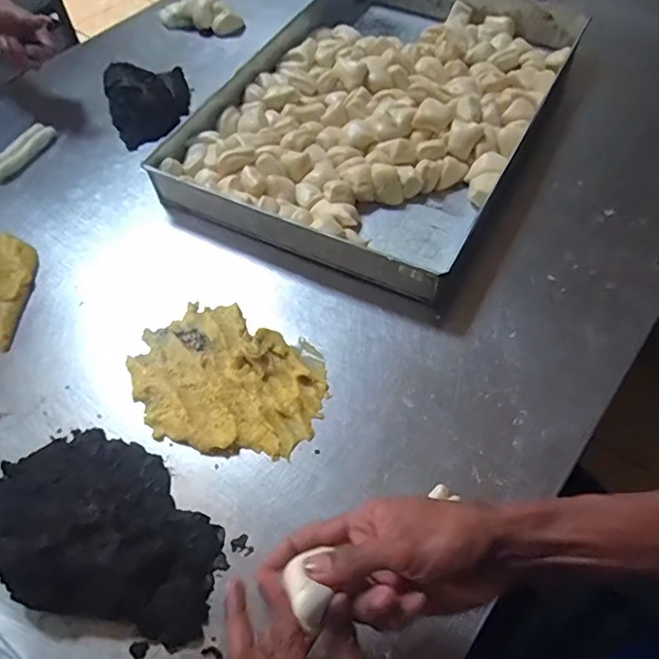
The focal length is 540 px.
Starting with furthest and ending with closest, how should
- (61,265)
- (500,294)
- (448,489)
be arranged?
(61,265) → (500,294) → (448,489)

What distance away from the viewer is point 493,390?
1.812 ft

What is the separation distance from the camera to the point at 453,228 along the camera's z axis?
68.7cm

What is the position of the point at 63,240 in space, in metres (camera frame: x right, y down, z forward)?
(-0.338, -0.112, 0.708)

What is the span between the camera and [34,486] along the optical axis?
480 millimetres

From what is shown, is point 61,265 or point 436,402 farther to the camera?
point 61,265

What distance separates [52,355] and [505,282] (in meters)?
0.519

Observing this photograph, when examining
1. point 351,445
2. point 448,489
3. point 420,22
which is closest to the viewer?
point 448,489

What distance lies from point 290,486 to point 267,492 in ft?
0.073

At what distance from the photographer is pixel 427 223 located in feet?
2.278

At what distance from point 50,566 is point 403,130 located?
2.124ft

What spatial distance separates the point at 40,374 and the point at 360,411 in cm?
34.7

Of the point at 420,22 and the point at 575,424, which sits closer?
the point at 575,424

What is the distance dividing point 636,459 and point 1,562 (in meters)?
1.652

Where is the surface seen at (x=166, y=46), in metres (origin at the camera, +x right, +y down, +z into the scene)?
(-0.283, -0.491, 0.989)

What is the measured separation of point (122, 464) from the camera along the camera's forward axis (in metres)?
0.512

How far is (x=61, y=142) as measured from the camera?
2.717 feet

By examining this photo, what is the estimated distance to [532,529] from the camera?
1.079ft

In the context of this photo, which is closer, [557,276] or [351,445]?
[351,445]

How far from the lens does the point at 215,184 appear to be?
2.326 ft

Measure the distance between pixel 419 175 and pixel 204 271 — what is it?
0.994 ft

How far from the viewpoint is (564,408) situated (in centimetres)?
54.0

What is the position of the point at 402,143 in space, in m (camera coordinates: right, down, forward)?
(0.097, -0.244, 0.725)
